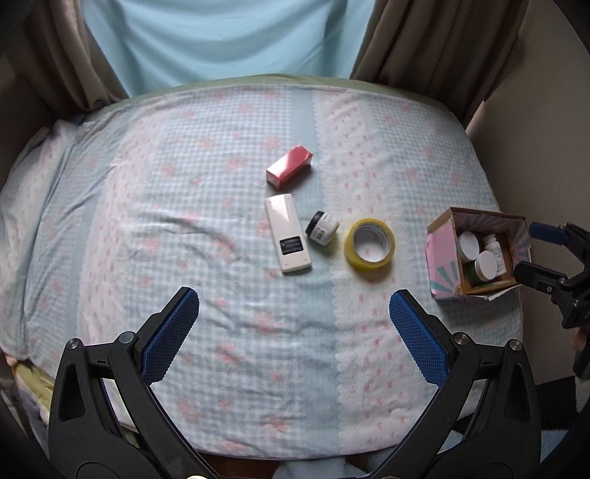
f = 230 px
(1) Does the point at 305,401 sit beyond the 20 inches mark from the camera? True or false?
Solution: false
(2) Is the point at 377,220 nearer than 32 inches to the camera or not? True or false?
Solution: true
(3) In terms of depth, which comes first from the camera: the point at 405,241 or the point at 395,102?
Solution: point at 405,241
(4) Identify whichever of the point at 175,67 and the point at 254,408 lies farther from the camera.
Solution: point at 175,67
(5) From the point at 175,67, how far is the point at 254,408? Give it in inches. Leave out the unit.
Solution: 48.5
(6) The point at 405,241 to the point at 377,220, how far? Give it in inches. Leave out the unit.
Solution: 3.6
(7) How far do you reckon the point at 395,102 is from the point at 305,401? Give it in inches. Leave out the unit.
Solution: 33.4
(8) Can you tell how far the point at 388,60 is from the camera? Give it in inches. Leave out the unit.
Solution: 24.3
